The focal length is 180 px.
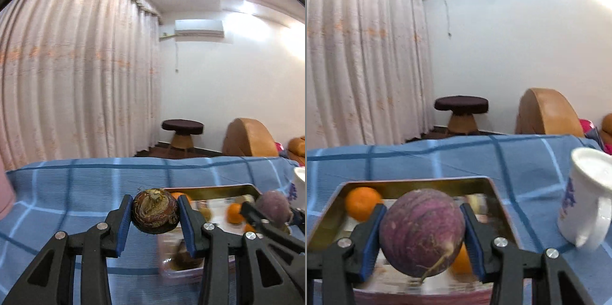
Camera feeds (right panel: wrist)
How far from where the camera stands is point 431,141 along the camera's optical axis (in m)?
0.306

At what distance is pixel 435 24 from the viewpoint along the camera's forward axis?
2.030m

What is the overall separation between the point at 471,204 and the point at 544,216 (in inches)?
4.55

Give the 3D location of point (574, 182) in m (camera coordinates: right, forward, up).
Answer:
(0.135, 0.177, -0.031)

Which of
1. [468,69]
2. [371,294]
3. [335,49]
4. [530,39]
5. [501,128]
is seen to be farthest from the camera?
[501,128]

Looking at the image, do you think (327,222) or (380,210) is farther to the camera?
(327,222)

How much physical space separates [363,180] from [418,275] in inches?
8.57

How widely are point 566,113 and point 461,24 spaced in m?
1.816

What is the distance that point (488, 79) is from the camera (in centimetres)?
225.7

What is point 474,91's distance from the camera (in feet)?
7.816

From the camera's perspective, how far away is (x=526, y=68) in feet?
6.727

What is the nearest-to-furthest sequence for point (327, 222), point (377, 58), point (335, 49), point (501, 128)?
point (327, 222), point (335, 49), point (377, 58), point (501, 128)

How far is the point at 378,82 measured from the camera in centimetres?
144.6

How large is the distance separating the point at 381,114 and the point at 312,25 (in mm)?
1035

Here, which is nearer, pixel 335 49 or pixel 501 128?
pixel 335 49

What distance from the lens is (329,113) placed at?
1017 millimetres

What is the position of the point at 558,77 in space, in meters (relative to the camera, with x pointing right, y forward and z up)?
(1.334, 1.958, 0.953)

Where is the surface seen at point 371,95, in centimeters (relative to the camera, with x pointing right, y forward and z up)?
(-73.5, 137.6, 50.3)

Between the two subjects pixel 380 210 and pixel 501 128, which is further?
pixel 501 128

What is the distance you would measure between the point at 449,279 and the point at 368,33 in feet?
5.665

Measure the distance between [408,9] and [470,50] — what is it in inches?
37.47

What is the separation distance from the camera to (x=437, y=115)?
2.587 m

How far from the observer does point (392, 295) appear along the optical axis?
8.9 cm
